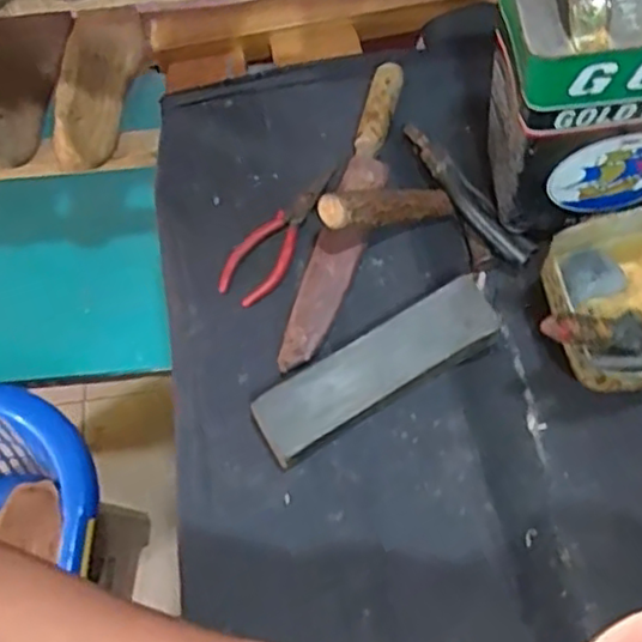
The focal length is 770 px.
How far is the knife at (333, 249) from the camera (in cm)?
66.4
